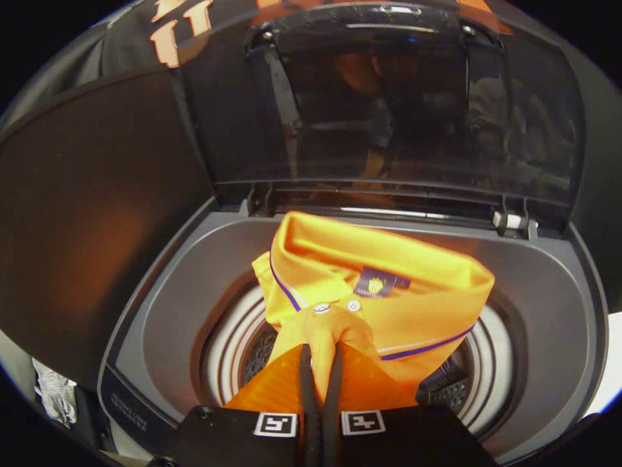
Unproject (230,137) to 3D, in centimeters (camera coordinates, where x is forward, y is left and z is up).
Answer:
(20.5, 7.5, 10.3)

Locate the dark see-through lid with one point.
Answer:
[389,113]

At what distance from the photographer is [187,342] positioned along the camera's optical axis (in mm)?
165

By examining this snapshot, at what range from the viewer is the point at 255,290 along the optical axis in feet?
0.723

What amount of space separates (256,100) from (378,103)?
0.100 m

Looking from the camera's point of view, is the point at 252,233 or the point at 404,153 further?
the point at 252,233

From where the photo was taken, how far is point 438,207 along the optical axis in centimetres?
17.4

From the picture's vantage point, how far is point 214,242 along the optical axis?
20.8 cm

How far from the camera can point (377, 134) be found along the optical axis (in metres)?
0.166

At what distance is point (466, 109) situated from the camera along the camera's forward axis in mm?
126

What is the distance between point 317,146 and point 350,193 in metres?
0.052

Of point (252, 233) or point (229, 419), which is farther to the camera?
point (252, 233)

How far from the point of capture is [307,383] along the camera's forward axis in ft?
0.290

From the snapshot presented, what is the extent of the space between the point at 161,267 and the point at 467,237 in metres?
0.242

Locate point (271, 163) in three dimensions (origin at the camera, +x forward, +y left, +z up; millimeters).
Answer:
(210, 35, 72)

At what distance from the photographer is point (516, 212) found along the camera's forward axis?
141mm

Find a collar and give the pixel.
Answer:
[374,299]

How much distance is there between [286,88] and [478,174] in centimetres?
16.6

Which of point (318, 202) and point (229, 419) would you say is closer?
point (229, 419)
